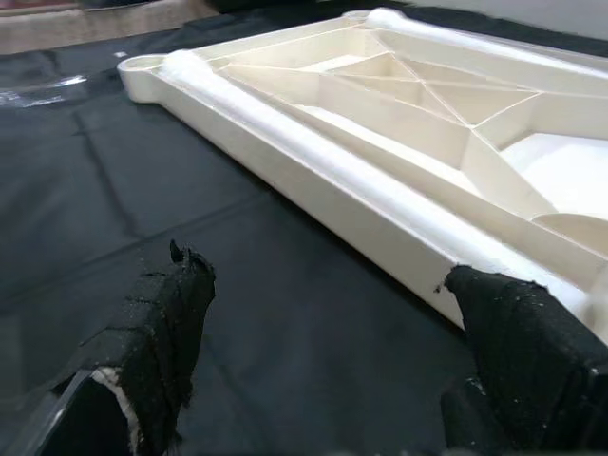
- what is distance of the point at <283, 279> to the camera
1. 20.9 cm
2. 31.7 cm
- 1
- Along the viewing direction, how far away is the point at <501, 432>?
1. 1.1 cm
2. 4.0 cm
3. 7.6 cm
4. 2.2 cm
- 3
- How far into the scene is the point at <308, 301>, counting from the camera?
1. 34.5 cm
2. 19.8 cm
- 2
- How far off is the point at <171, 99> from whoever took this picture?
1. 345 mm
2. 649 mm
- 1
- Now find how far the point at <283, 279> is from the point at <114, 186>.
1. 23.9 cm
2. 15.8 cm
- 2
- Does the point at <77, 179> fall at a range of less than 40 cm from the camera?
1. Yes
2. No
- 1
